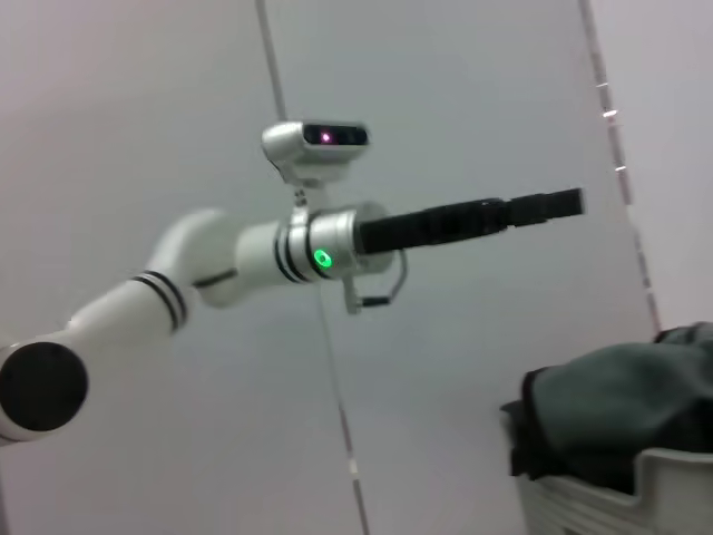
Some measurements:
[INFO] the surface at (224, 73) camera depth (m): 0.817
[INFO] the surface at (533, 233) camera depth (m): 0.840
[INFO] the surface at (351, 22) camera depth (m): 0.835
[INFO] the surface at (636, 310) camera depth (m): 0.848
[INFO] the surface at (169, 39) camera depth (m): 0.814
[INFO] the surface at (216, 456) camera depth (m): 0.788
